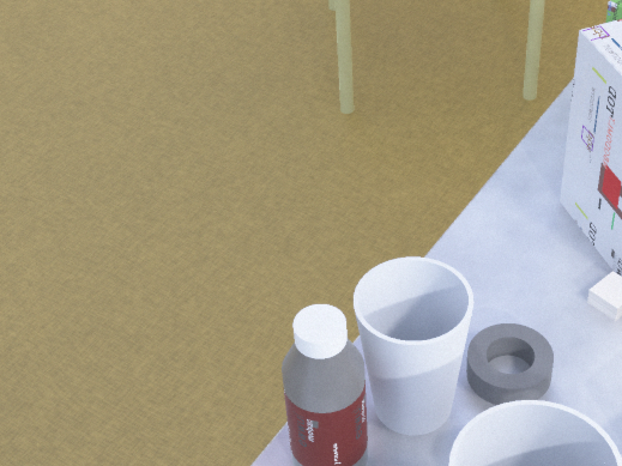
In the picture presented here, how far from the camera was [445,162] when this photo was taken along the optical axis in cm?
239.1

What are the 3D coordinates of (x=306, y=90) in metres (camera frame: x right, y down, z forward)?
(-0.010, -0.301, 2.583)

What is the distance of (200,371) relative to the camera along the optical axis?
2043 mm

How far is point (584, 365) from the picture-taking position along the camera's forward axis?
0.815 metres

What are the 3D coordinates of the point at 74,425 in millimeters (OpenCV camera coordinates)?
(-379, 310, 1977)

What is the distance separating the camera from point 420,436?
0.781m

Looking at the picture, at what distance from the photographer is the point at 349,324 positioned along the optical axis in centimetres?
210.0

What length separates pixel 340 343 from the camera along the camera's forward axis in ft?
2.252

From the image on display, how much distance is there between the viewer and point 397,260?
2.476 ft

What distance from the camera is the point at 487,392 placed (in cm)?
79.2

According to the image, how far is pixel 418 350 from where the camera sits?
709mm

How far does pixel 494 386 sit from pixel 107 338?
4.618 feet

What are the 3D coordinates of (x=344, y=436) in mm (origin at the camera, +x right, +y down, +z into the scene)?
(20, 121, 726)

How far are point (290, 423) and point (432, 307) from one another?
0.388 ft
